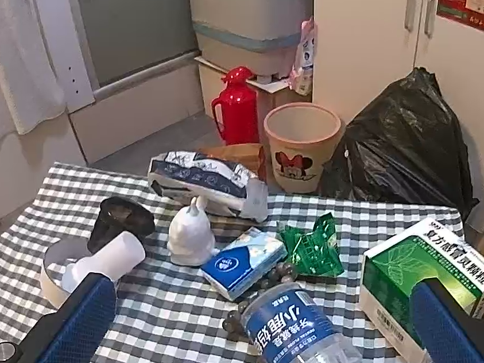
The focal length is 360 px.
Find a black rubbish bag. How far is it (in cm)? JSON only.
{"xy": [403, 150], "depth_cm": 78.9}
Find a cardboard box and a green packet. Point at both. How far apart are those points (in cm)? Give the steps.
Cardboard box: at (429, 249), depth ≈ 25.9 cm
Green packet: at (310, 251), depth ≈ 33.1 cm
Offset across the image ≈ 8.9 cm
Depth offset = 33.1 − 25.9 = 7.2 cm
Straight-line distance = √(offset across the image² + depth offset²) = √(8.9² + 7.2²) = 11.4 cm
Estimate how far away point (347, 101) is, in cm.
105.1
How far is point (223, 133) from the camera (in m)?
1.190
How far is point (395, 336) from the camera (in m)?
0.260
